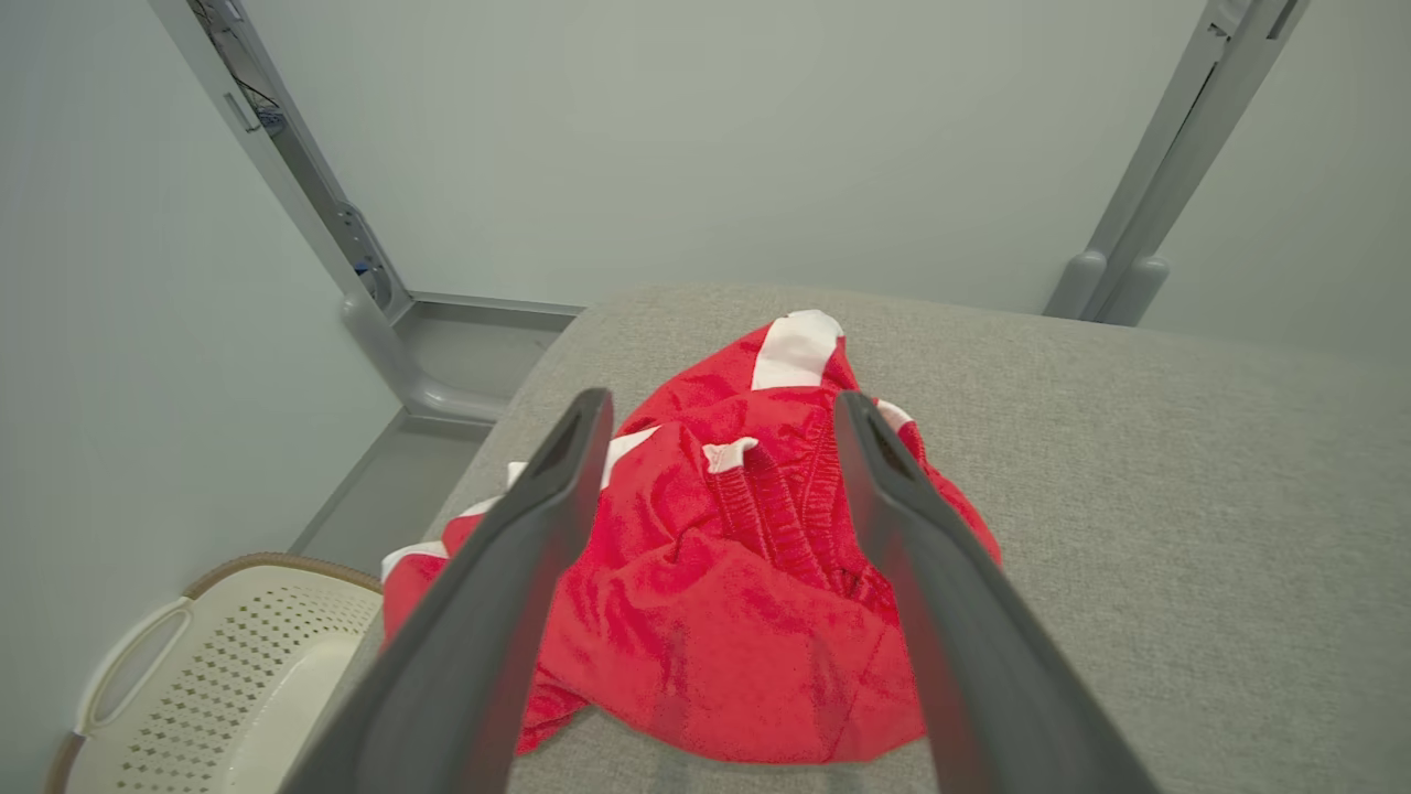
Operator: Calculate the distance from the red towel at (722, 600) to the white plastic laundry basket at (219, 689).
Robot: Looks like 62.9 centimetres.
